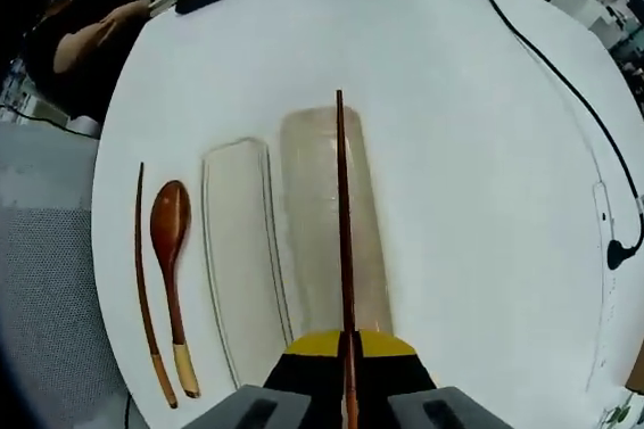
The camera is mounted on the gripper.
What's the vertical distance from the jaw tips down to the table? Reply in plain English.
The drop is 2.2 centimetres.

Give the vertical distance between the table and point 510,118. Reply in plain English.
It's 0.0 centimetres up.

